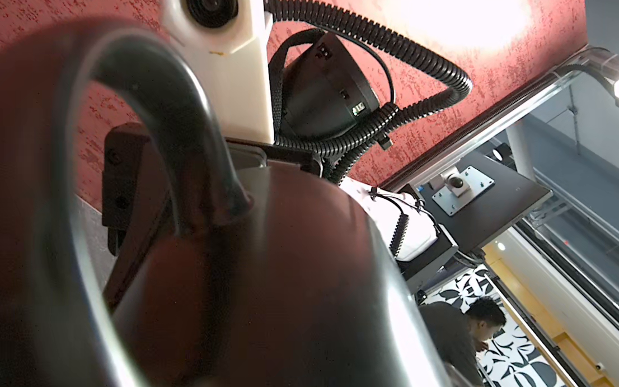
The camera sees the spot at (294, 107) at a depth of 22.5 centimetres.
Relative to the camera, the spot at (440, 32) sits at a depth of 72.3 centimetres.
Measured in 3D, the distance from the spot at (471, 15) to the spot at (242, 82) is 70.3 centimetres.
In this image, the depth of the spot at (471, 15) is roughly 72.3 centimetres.
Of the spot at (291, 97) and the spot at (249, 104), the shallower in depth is the spot at (249, 104).
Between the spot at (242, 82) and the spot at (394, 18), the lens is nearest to the spot at (242, 82).
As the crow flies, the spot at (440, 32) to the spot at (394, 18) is 10.4 centimetres.
